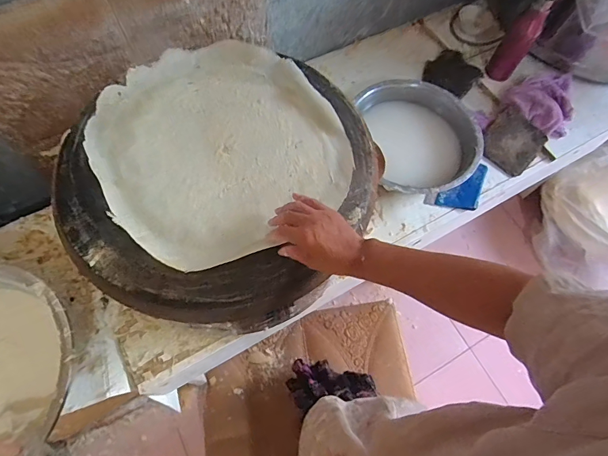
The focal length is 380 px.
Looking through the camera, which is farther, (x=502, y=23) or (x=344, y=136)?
(x=502, y=23)

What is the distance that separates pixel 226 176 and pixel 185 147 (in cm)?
9.5

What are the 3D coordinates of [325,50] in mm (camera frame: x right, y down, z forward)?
(68, -559, 1174)

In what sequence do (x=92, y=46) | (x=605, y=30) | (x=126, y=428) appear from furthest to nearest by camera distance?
1. (x=126, y=428)
2. (x=605, y=30)
3. (x=92, y=46)

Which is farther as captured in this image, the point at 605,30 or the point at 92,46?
the point at 605,30

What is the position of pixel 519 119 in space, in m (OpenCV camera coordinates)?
(0.583, -0.296, 1.022)

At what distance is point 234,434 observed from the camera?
4.166 feet

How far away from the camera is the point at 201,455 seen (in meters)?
1.252

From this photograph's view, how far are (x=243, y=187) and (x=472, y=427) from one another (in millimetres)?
454

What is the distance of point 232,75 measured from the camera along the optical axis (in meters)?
0.751

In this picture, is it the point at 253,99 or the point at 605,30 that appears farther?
the point at 605,30

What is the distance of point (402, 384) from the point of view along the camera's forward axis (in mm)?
1329

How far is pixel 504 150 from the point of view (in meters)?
1.019

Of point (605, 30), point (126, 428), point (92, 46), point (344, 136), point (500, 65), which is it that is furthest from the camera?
point (126, 428)

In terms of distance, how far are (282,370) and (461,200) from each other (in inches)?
31.99

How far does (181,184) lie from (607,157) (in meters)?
1.548

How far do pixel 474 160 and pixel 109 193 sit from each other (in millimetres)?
800

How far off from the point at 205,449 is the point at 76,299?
0.697 m

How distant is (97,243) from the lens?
59.9cm

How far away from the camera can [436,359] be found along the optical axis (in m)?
1.305

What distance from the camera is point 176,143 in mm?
670

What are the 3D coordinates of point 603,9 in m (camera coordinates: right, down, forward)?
(0.679, -0.496, 0.840)

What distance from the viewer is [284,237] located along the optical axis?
546 millimetres
